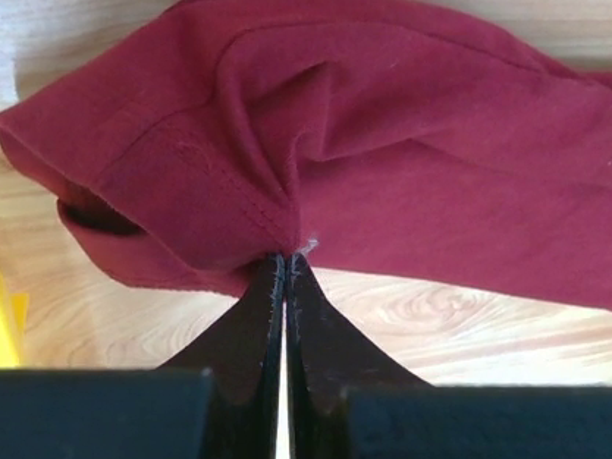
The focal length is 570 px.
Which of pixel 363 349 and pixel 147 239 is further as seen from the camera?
pixel 147 239

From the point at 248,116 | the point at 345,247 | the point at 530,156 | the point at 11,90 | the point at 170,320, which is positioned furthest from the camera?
the point at 170,320

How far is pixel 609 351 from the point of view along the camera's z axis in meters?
0.367

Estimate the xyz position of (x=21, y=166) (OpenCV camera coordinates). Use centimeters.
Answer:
(-8.6, -1.9, 16.9)

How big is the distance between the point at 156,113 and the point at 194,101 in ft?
0.034

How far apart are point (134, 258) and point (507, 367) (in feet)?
0.827

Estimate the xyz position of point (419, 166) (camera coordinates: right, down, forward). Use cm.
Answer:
(4.0, -2.3, 20.3)

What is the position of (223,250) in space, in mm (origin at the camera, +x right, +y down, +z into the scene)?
(-21, 5, 145)

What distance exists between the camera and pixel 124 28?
0.182 m

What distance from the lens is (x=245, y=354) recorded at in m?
0.086

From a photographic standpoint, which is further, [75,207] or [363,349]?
[75,207]

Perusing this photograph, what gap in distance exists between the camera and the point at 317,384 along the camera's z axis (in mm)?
73

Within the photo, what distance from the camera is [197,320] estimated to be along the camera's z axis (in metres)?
0.252

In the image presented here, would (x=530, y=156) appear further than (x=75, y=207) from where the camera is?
Yes

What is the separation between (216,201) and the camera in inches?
5.68

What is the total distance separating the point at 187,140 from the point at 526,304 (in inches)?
9.35

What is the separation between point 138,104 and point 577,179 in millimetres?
170

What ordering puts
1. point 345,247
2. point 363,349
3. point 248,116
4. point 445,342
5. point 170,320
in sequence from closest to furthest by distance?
point 363,349 → point 248,116 → point 345,247 → point 170,320 → point 445,342

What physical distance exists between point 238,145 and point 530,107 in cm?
10.1

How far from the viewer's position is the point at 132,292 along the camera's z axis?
9.20 inches

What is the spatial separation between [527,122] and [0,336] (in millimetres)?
173

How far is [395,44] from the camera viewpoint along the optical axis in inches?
6.46

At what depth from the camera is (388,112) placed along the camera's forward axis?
170 mm
